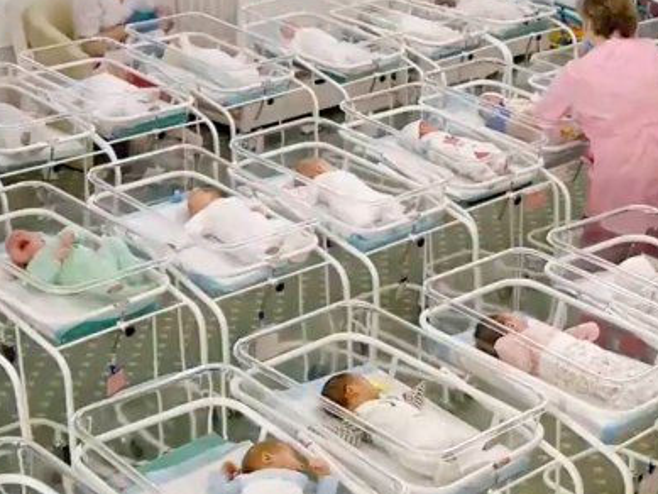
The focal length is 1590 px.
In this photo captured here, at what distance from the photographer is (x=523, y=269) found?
412 centimetres

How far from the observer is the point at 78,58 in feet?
21.1

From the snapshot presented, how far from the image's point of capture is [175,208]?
4.64 metres

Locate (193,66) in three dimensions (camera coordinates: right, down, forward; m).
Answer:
(-0.49, -0.65, 5.76)

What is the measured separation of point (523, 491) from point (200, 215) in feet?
3.85

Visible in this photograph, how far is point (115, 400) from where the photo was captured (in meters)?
3.41

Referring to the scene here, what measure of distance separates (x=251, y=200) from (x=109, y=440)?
1302mm

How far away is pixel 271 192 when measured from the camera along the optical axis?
464 centimetres

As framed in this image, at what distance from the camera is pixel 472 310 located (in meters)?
3.82

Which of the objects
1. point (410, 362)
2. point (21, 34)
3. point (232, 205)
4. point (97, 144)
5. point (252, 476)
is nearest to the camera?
point (252, 476)

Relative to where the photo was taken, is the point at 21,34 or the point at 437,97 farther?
the point at 21,34

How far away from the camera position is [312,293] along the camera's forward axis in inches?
221

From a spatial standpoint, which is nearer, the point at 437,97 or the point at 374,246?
the point at 374,246

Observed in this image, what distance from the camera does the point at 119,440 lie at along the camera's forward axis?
139 inches

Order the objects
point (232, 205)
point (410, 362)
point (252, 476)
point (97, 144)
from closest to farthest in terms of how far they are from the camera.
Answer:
point (252, 476)
point (410, 362)
point (232, 205)
point (97, 144)

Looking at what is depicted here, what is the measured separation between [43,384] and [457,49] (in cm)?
208

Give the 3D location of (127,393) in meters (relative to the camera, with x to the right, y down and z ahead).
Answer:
(-0.43, 0.31, 3.42)

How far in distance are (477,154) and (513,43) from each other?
1.72m

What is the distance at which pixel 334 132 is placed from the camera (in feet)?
20.8

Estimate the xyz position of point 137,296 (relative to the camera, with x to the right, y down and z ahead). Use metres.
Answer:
(-0.48, 0.13, 4.05)

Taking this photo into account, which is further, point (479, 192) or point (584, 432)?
point (479, 192)

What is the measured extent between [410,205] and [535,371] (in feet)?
3.49

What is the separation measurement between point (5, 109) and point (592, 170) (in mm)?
1934
